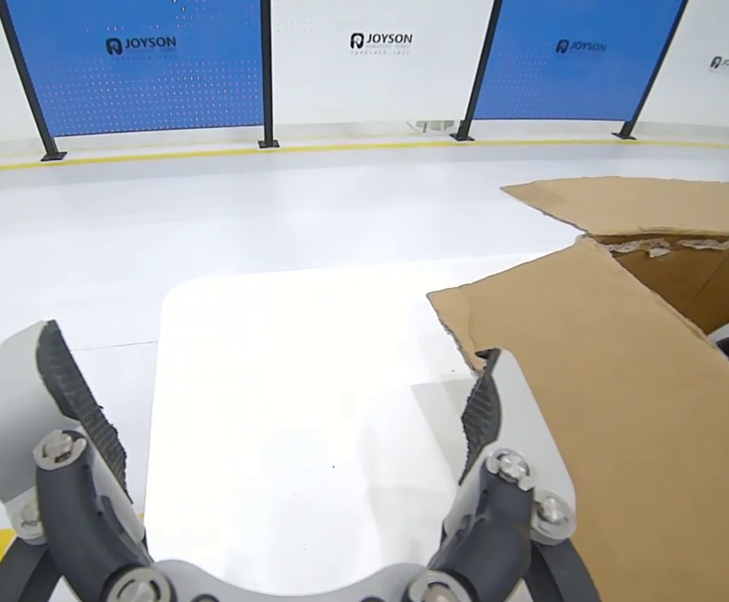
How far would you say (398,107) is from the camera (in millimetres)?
2981

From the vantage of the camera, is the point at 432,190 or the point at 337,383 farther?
the point at 432,190

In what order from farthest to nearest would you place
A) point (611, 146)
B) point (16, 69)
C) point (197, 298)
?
point (611, 146) > point (16, 69) > point (197, 298)

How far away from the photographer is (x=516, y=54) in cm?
305.1

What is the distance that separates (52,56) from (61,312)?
174.6 cm

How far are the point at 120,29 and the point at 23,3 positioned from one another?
51.4 cm

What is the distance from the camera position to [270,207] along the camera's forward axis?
2110 millimetres

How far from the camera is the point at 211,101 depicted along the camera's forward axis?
2.52m

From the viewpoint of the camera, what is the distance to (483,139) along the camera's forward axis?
3254 mm

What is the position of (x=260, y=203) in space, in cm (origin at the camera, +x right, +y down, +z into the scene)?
(-54.7, -51.7, 212.6)

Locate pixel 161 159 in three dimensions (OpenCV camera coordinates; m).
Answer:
(-1.267, -0.904, 2.422)

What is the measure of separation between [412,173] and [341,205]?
645 millimetres

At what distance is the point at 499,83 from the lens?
3133mm

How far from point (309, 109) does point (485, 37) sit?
4.070 ft

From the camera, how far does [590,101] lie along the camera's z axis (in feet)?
11.33

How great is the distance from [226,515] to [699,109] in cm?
490.0

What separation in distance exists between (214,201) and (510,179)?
178.4cm

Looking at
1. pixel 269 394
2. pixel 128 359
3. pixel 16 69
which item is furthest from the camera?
pixel 16 69

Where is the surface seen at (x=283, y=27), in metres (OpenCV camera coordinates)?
(-0.475, -1.631, 2.447)

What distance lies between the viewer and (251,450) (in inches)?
12.32

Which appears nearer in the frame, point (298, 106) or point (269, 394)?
point (269, 394)

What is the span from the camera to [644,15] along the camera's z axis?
3166mm

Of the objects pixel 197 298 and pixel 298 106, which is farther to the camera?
pixel 298 106
